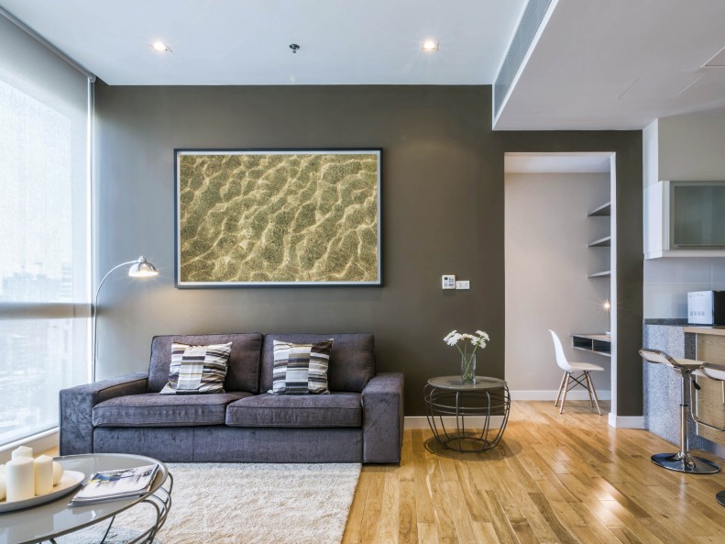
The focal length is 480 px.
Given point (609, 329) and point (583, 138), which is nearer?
point (583, 138)

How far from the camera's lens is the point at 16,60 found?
10.9 feet

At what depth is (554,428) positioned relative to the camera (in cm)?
400

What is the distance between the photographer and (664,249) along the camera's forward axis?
3838mm

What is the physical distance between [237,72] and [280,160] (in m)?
0.77

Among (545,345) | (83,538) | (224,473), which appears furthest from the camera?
(545,345)

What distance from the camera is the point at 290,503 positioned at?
2.49 meters

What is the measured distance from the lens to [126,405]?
306 centimetres

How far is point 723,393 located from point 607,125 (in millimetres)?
2287

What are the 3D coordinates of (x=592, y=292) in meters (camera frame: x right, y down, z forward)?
(2.55, 0.23, 5.33)

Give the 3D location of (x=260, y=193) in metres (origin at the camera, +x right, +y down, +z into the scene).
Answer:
(-0.87, -0.67, 4.08)

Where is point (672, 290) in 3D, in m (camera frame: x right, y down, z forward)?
(2.61, 0.16, 4.07)

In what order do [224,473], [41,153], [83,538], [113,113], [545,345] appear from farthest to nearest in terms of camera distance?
[545,345] > [113,113] > [41,153] > [224,473] > [83,538]

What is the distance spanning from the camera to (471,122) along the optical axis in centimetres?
416

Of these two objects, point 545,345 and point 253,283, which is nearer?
point 253,283

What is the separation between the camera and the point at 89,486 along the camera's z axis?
5.62 feet

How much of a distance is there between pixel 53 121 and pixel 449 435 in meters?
3.99

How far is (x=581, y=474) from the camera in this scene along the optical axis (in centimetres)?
294

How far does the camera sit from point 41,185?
3543mm

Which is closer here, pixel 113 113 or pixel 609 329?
pixel 113 113

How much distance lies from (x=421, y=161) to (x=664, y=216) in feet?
6.52

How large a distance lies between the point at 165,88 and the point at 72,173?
1.08 meters

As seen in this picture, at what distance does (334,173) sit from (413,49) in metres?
1.14
